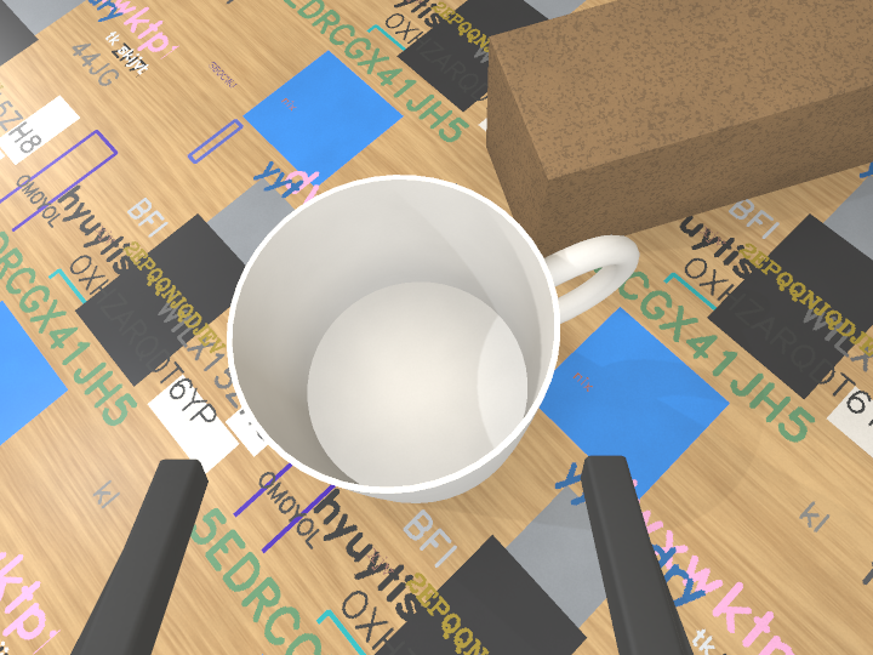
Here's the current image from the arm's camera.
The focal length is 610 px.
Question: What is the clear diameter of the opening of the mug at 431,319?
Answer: 9.6 cm

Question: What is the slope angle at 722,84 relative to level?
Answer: 0 deg

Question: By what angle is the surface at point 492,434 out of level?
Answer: 0 deg

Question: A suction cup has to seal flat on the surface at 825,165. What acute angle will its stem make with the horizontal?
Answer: 0 deg

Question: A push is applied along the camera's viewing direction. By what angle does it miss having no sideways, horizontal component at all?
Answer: 19 deg

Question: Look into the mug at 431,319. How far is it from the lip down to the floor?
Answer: 8.3 cm

